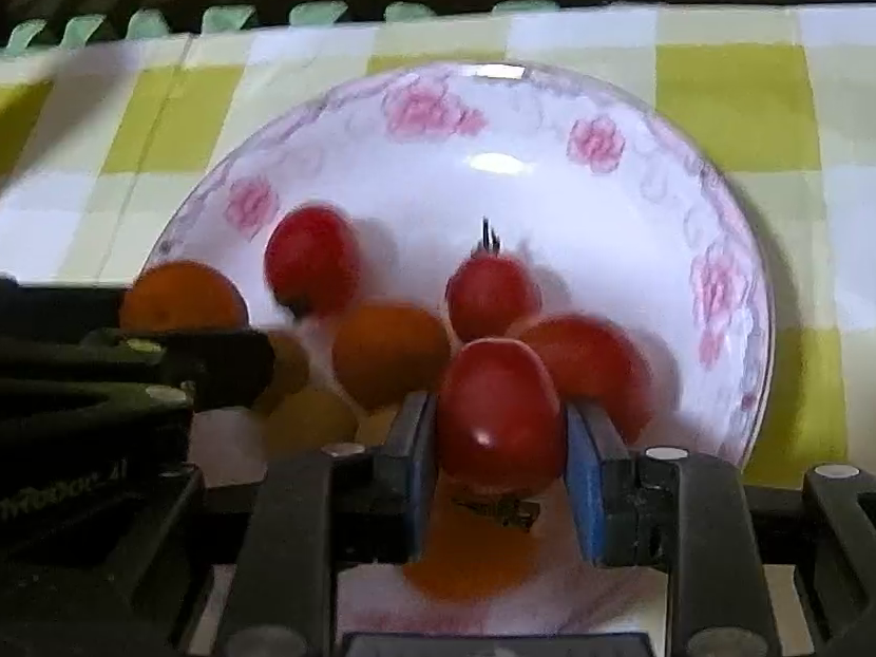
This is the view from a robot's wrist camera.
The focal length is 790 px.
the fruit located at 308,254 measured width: 3 cm
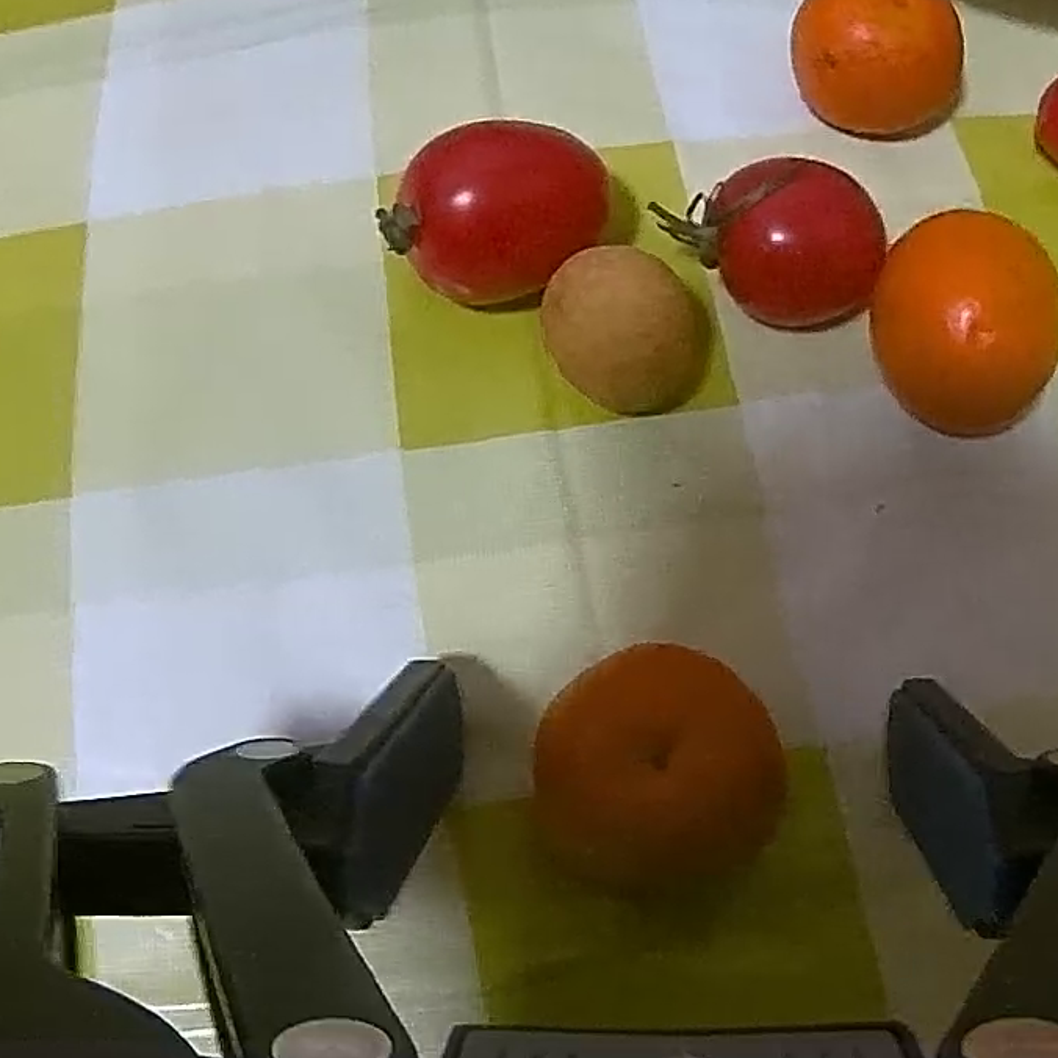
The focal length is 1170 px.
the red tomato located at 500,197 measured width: 3 cm
